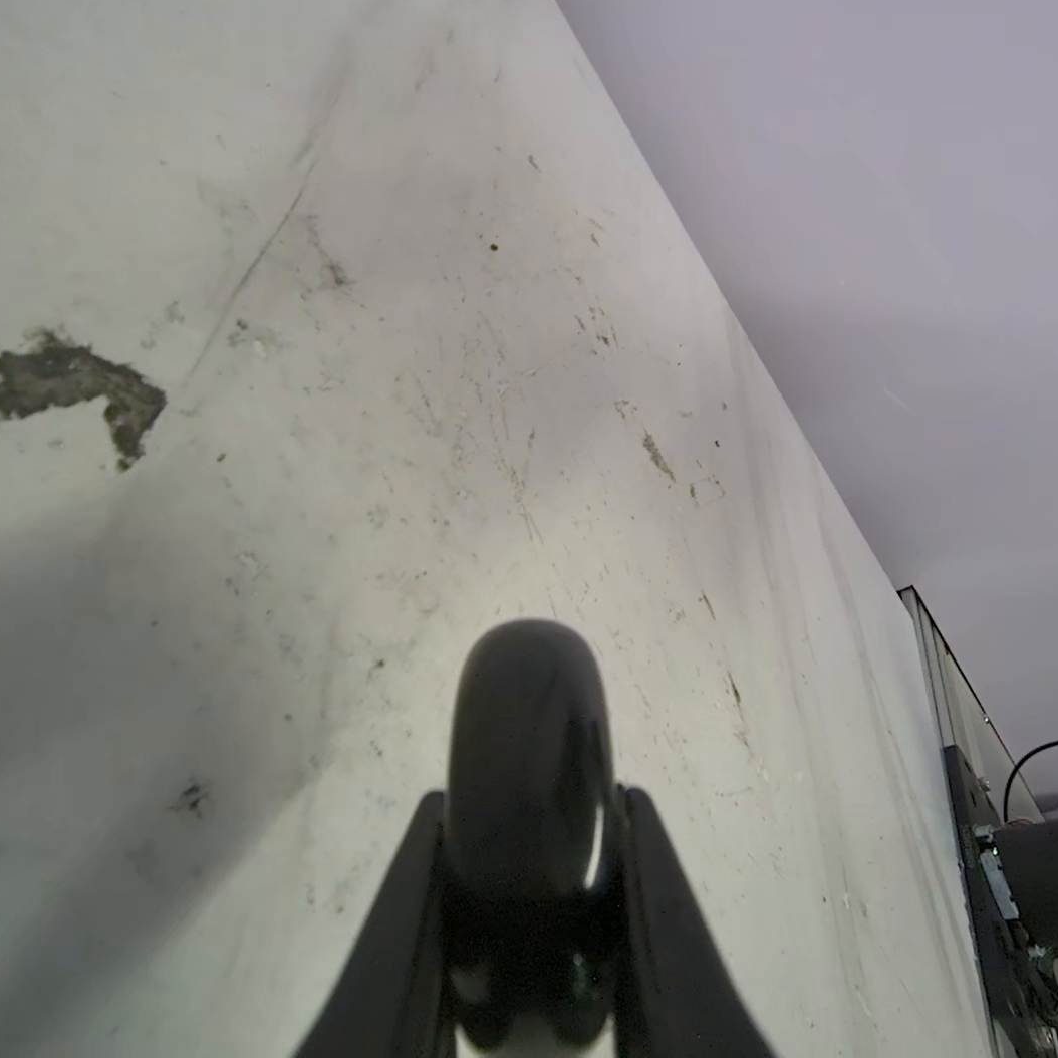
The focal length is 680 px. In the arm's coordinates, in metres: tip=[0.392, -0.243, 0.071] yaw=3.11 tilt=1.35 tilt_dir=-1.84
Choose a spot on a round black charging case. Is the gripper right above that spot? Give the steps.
Round black charging case: pixel (531, 721)
Going straight down, the gripper lands at: (317, 901)
Gap right in the image ≈ -0.020 m, ignoring height (the point only appears right of the landing spot because of the viewpoint)
Gap up in the image ≈ 0.003 m
Image right, in the arm's axes = (cos(yaw), sin(yaw)) = (cos(3.11), sin(3.11)) = (-1.000, 0.032)
Image up, in the arm's axes = (-sin(yaw), cos(yaw)) = (-0.032, -1.000)
Move = gap right × image right + gap up × image up = -0.020 × (-1.000, 0.032) + 0.003 × (-0.032, -1.000) = (0.020, -0.004) m
New position = tip + move = (0.392, -0.243) + (0.020, -0.004) = (0.412, -0.247) m
Distance to move = √(0.020² + (-0.004)²) = 0.02040 m
Lined up (within 0.02 m)? 0.02040 ≥ 0.02, so no
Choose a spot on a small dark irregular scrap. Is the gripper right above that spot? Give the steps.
Small dark irregular scrap: pixel (60, 392)
Going straight down, the gripper lands at: (317, 901)
Gap right in the image ≈ -0.076 m
Gap up in the image ≈ 0.065 m
Image right, in the arm's axes = (cos(yaw), sin(yaw)) = (cos(3.11), sin(3.11)) = (-1.000, 0.032)
Image up, in the arm's axes = (-sin(yaw), cos(yaw)) = (-0.032, -1.000)
Move = gap right × image right + gap up × image up = -0.076 × (-1.000, 0.032) + 0.065 × (-0.032, -1.000) = (0.074, -0.067) m
New position = tip + move = (0.392, -0.243) + (0.074, -0.067) = (0.466, -0.310) m
Distance to move = √(0.074² + (-0.067)²) = 0.100 m
Lined up (within 0.02 m)? 0.100 ≥ 0.02, so no
